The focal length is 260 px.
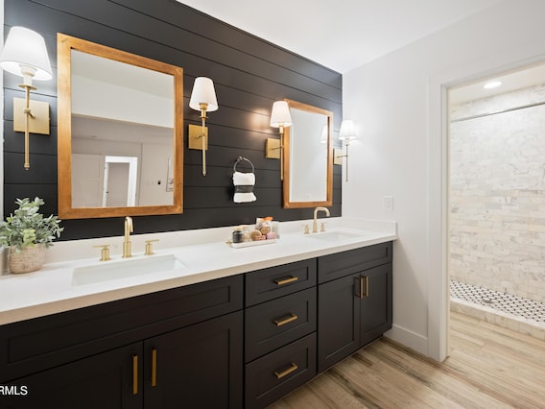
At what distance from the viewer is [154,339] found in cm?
104

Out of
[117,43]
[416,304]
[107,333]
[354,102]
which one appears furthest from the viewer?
[354,102]

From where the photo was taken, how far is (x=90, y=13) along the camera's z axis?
1.38 meters

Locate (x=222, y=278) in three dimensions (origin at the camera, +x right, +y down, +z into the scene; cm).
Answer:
(-24, 35, 122)

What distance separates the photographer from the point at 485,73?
177 centimetres

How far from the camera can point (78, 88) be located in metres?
1.34

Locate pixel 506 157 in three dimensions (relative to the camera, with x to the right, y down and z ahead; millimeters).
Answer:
(2702, -539, 3045)

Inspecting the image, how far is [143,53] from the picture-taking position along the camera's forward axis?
1.54 m

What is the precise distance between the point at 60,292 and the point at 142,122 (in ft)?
3.35

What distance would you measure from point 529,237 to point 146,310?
3805 mm

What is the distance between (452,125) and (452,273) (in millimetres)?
1975

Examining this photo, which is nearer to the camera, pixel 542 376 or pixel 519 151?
pixel 542 376

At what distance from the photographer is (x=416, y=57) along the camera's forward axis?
212cm

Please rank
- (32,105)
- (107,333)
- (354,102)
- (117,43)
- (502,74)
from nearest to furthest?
(107,333)
(32,105)
(117,43)
(502,74)
(354,102)

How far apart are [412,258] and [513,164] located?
6.56 feet

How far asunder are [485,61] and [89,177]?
2.57m

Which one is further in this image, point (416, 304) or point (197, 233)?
point (416, 304)

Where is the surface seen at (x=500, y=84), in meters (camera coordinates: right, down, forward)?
(2.40, -1.26, 2.78)

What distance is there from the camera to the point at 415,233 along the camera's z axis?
2137mm

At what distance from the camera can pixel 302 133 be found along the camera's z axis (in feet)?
7.73

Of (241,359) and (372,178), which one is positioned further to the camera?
(372,178)

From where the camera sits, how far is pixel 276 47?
7.15ft

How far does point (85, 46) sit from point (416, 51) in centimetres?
233
